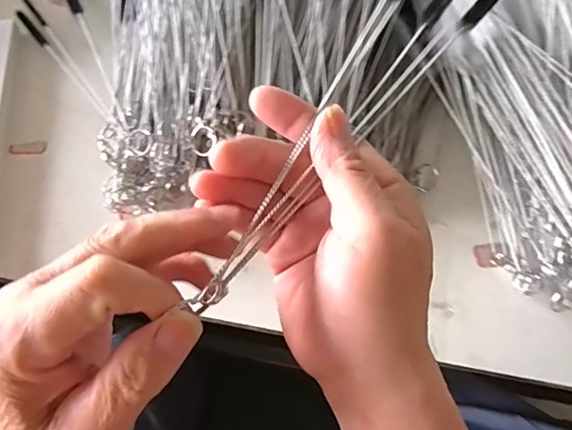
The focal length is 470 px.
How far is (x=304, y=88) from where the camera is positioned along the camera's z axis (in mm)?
423

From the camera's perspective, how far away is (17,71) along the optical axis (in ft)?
1.594

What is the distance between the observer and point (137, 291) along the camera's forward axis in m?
0.171

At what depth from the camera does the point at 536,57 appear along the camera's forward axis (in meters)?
0.407

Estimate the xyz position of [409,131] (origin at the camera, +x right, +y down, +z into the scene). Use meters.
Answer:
(0.119, -0.080, 0.471)

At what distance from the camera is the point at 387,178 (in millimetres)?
221

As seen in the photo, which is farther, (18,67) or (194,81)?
(18,67)

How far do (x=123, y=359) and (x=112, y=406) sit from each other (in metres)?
0.017

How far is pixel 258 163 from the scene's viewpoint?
217mm

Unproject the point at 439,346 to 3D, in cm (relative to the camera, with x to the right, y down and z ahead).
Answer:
(13.0, 11.3, 40.1)

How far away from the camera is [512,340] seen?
1.338 ft

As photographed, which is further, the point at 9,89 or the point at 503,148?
the point at 9,89

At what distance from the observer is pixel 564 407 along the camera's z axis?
912 millimetres

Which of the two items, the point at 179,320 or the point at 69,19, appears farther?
the point at 69,19

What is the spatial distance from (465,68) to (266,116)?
0.282 meters

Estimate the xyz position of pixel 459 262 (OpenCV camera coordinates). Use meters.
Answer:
(0.158, 0.045, 0.438)

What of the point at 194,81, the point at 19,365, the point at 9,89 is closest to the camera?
the point at 19,365

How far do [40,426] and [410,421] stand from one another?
151 millimetres

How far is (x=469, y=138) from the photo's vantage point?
43.8cm

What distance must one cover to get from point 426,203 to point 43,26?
0.441 meters

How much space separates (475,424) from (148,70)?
0.514 metres

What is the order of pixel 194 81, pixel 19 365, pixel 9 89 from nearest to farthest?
pixel 19 365
pixel 194 81
pixel 9 89

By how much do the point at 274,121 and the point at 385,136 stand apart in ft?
0.772
